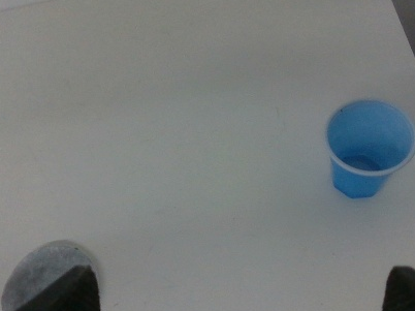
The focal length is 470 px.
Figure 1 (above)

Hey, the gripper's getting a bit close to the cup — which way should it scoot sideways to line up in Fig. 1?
right
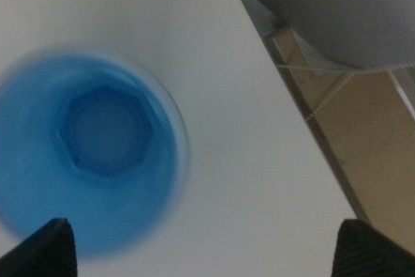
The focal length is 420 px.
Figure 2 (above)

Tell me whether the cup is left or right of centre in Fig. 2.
left
